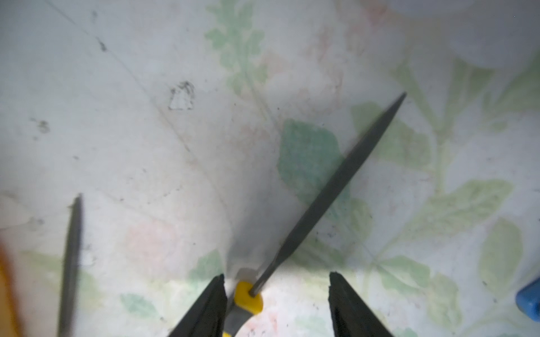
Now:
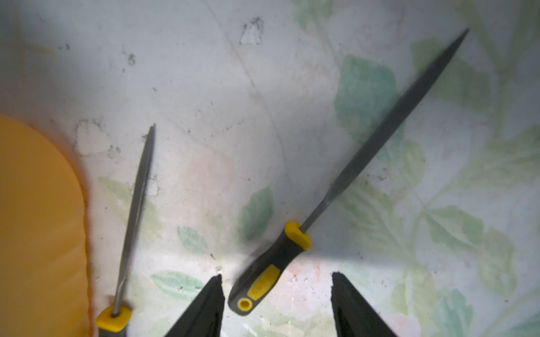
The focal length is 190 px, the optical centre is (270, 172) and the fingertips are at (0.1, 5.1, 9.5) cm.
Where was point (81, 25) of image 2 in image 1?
out of view
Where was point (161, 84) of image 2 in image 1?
[83, 152]
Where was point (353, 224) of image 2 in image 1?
[307, 278]
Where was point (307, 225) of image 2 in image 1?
[258, 286]
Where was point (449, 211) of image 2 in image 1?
[398, 260]
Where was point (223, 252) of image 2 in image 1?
[174, 315]
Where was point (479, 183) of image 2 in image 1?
[424, 234]
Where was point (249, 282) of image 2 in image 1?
out of view
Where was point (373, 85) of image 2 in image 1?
[315, 147]
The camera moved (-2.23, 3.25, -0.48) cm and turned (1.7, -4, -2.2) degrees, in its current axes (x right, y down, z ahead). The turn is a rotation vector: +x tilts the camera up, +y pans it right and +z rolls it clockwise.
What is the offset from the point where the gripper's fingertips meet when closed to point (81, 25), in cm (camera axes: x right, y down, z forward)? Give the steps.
Same point in image 1: out of view, so can't triangulate
Depth: about 9.1 cm
Right of the camera: about -9.1 cm
Down from the camera: about -6.6 cm
From the fingertips = (right, down, depth) - fingertips = (-9.1, -6.6, 9.1) - (0.1, 5.1, 9.5) = (-9.2, -11.7, -0.4) cm
Is that point where the fingertips would close? no
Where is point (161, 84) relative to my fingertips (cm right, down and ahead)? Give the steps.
Same point in image 1: (83, 152)
Lens distortion: small
Corrected for the turn = (83, 152) rotated by (-1.7, 4, 2.2) degrees = (109, 152)
Parallax in y = 152 - 84 = 68 px
Pixels from centre = 152 - 172 = -20 px
Depth = (focal length * move down - pixels from centre * move ahead) / parallax = (190 * 3.25 - (-20) * (-0.48)) / 68 = (617.5 - 9.6) / 68 = 607.9 / 68 = 8.9 cm
Right of the camera: about -5.1 cm
Down from the camera: about -3.9 cm
From the fingertips = (right, down, depth) - fingertips = (-5.1, -3.9, 8.9) - (0.1, 5.1, 9.5) = (-5.2, -9.0, -0.6) cm
Is that point where the fingertips would close? no
